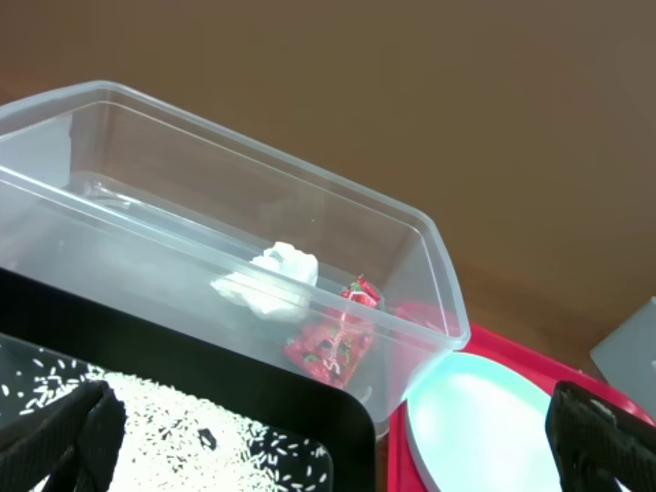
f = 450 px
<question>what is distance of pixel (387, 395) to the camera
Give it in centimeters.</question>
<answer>28.5</answer>
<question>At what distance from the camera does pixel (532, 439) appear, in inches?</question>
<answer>14.5</answer>
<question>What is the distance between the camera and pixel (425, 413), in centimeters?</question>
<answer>33.7</answer>
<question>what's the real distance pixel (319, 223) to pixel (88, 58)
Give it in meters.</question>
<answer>0.378</answer>
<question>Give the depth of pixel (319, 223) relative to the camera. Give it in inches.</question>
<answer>16.6</answer>
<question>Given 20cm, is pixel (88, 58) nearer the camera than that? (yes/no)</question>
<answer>No.</answer>
